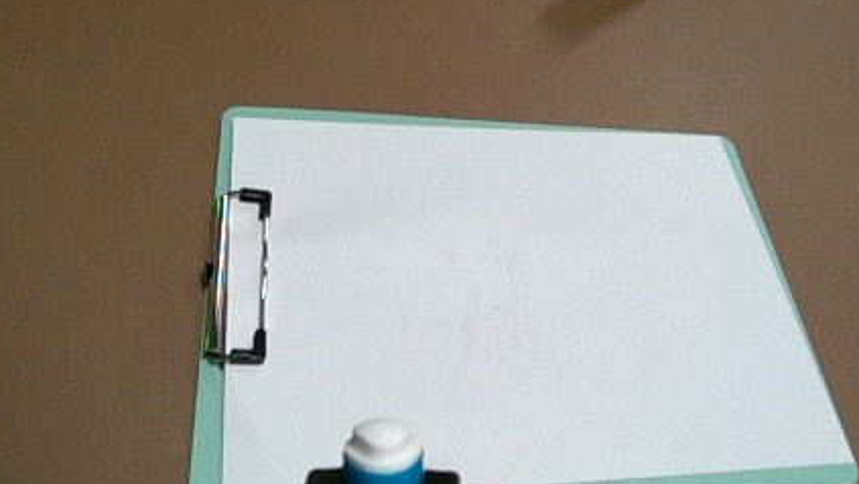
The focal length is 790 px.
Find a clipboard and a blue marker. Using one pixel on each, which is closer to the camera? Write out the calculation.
Clipboard: at (563, 299), depth ≈ 40.2 cm
Blue marker: at (382, 452), depth ≈ 14.8 cm
Comparison: 14.8 < 40.2
Closer: blue marker
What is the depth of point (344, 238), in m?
0.40
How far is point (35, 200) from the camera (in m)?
0.38
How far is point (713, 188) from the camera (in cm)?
47.0
